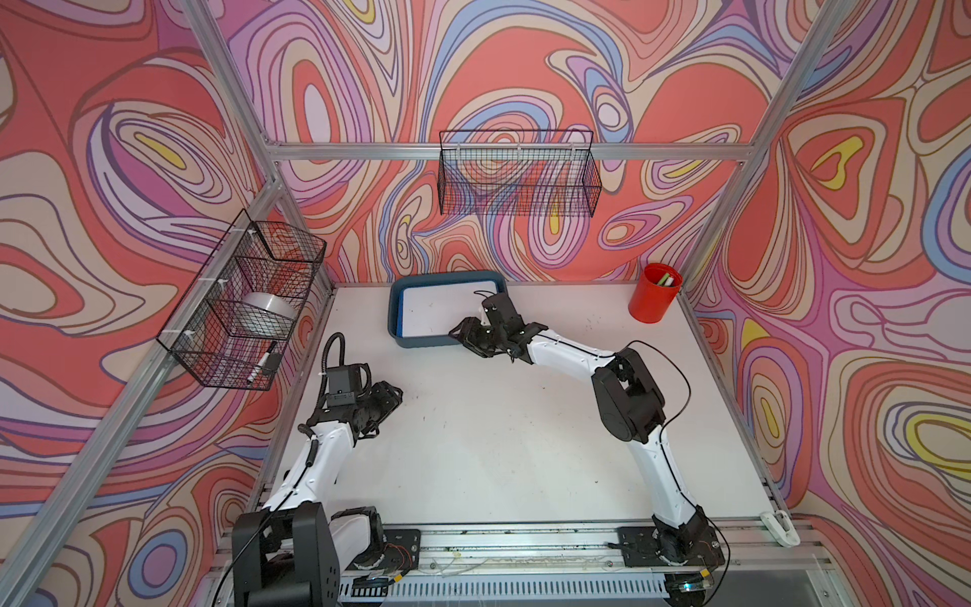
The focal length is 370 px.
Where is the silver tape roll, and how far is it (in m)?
(273, 312), 0.708 m
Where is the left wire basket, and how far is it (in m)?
(236, 317), 0.716 m
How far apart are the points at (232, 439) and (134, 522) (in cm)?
23.7
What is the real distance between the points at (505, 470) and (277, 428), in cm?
60.2
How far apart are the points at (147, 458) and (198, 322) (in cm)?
23.2
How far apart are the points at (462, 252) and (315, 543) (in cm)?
90.5
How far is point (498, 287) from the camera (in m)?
1.169
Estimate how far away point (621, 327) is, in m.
1.121
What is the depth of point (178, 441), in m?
0.669
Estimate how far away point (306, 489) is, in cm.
45.6
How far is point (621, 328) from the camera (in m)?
1.120
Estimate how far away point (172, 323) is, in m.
0.644
